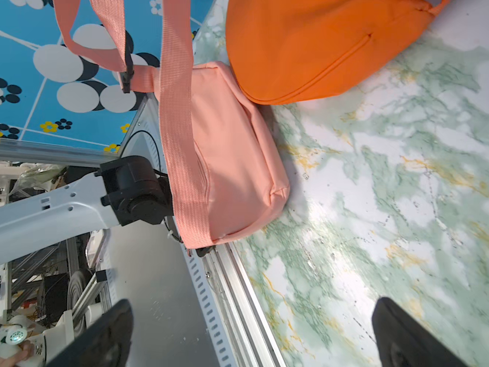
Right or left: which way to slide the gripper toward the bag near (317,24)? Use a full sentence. To bring the tool in line with the bag near (317,24), nudge it right.
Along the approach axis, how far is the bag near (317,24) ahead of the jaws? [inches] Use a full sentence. The forward distance from the fingertips along the gripper's axis to the bag near (317,24) is 10.4 inches.
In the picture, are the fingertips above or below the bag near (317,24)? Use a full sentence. The fingertips appear below the bag near (317,24) in the picture.
